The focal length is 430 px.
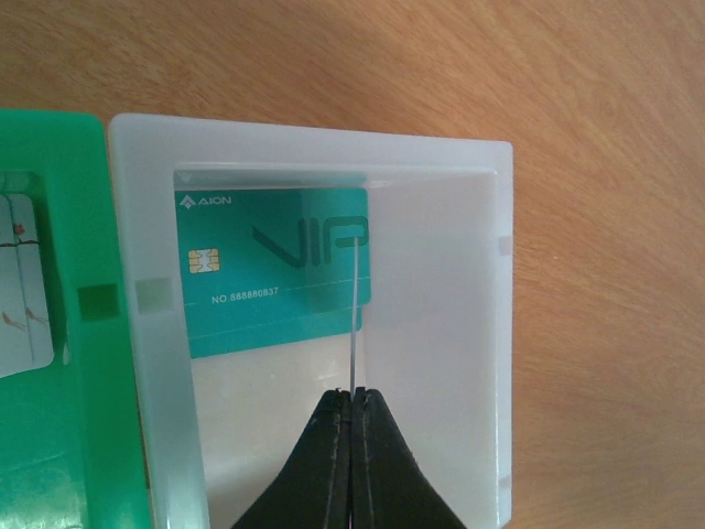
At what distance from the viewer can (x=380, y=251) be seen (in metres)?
0.195

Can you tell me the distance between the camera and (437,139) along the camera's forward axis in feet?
0.416

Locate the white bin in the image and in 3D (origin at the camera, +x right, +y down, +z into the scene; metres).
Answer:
(485,331), at (0.048, 0.025, 0.152)

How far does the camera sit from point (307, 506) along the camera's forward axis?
0.175 feet

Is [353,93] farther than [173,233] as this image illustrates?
Yes

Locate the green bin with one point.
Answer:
(66,441)

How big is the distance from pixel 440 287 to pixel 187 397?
0.105 m

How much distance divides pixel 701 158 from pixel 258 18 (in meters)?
0.474

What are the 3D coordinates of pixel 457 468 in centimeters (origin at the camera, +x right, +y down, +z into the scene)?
(4.3, 8.3, 17.0)

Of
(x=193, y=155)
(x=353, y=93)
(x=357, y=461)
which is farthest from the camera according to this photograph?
(x=353, y=93)

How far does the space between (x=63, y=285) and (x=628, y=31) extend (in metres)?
0.417

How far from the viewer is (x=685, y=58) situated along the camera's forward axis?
39.5cm

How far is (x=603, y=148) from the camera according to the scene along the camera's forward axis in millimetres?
328

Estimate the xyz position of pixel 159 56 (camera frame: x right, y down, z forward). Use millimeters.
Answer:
(-68, -74, 154)

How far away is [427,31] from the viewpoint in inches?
8.76

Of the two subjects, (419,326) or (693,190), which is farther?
(693,190)

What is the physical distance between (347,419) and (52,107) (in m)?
0.137

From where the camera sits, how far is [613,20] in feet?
1.051

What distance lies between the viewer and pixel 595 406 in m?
0.353

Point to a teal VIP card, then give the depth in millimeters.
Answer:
(275, 270), 175 millimeters
